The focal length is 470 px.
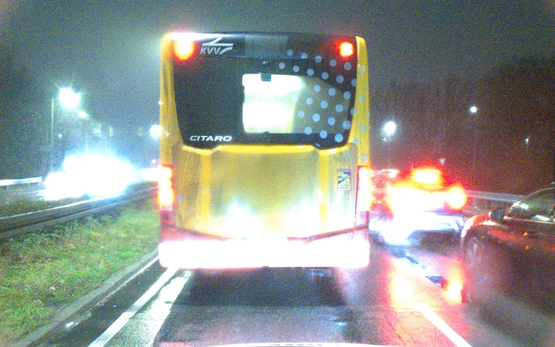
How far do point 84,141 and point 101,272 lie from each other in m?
69.4

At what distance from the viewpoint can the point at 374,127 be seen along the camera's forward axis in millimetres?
5445

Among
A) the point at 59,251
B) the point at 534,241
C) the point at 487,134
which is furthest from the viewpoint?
the point at 487,134

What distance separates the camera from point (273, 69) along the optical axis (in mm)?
5316

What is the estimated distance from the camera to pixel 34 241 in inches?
280

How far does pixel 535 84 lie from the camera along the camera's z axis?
3371cm

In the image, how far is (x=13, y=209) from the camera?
6927mm

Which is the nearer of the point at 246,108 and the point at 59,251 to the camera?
the point at 246,108

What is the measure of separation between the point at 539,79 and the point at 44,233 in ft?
118

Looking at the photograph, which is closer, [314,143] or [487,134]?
[314,143]

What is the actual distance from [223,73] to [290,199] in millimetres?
1568

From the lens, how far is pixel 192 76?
5347mm

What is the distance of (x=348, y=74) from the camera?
5369 millimetres

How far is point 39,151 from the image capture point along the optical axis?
48.3 metres

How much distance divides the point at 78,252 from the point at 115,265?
3.72 ft

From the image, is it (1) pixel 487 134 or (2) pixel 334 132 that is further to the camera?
(1) pixel 487 134

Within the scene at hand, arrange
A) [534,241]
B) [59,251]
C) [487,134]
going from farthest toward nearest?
[487,134], [59,251], [534,241]

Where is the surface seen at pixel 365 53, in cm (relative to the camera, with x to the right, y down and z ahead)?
(97, -130, 542)

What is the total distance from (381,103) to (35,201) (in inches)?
237

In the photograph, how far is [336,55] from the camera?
533 cm

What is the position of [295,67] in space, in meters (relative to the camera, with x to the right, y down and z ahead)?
(0.15, -1.11, 5.30)

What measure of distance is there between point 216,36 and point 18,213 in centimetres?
420

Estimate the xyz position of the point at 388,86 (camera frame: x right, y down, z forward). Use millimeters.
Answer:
(1260, -952, 5503)
